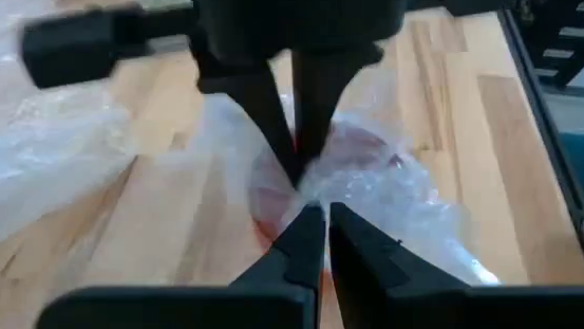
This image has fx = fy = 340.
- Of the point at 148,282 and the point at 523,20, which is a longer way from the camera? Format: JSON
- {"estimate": "point at 523,20"}
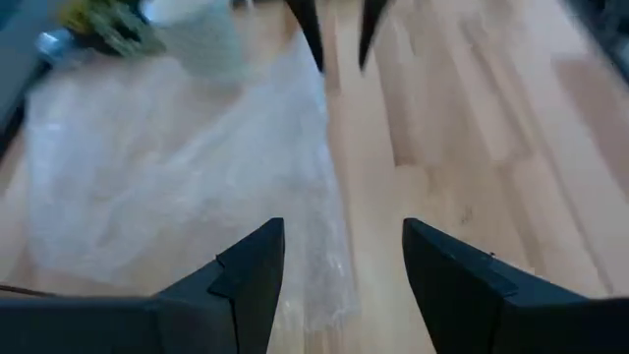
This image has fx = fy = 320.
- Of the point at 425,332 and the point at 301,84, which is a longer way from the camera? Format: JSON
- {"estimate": "point at 301,84"}
